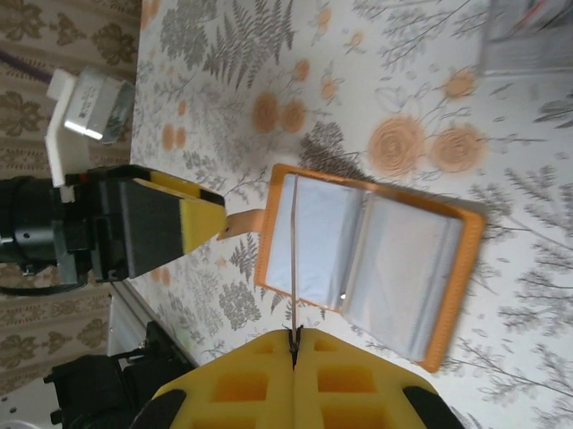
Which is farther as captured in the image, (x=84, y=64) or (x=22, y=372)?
(x=22, y=372)

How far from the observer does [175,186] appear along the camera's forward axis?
273 mm

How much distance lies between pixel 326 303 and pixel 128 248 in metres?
0.15

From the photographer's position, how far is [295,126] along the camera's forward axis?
307 millimetres

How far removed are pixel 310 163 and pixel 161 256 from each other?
0.472 feet

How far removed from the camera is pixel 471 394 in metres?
0.21

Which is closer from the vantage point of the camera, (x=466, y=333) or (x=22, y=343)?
(x=466, y=333)

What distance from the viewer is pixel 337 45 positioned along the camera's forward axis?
0.27 m

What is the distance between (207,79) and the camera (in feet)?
1.35

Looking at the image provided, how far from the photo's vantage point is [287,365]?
2.76 inches

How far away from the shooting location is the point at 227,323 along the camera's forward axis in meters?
0.40

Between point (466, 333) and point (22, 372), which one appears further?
point (22, 372)

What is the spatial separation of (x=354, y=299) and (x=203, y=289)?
23.6 cm

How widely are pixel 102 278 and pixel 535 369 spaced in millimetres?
249

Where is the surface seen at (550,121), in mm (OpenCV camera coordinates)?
(132, -47, 174)

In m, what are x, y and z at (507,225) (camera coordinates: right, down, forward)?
(0.120, 0.006, 0.190)

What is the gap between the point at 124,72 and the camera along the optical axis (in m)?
0.62
